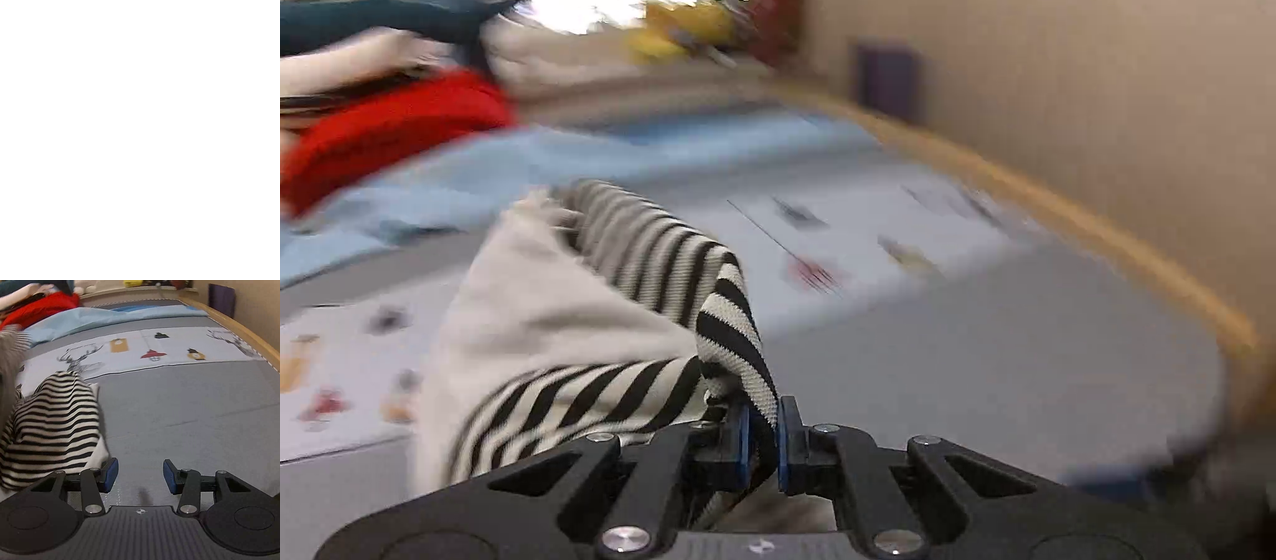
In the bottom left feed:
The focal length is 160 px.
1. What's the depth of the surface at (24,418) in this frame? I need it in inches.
9.9
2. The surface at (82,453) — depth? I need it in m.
0.231
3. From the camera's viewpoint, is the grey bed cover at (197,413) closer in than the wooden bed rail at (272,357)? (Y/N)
Y
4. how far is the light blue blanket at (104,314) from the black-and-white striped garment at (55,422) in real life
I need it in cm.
74.7
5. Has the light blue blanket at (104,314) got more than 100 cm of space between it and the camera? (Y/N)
N
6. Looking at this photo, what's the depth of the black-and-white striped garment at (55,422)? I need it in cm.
27.0
